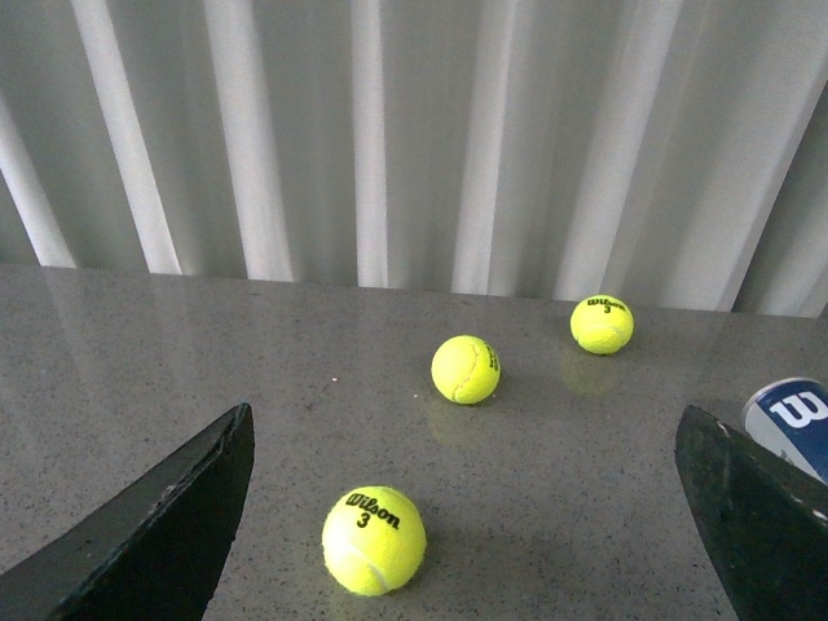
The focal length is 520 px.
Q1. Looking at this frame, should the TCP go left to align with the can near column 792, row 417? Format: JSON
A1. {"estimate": false}

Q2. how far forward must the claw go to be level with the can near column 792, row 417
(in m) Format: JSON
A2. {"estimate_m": 0.211}

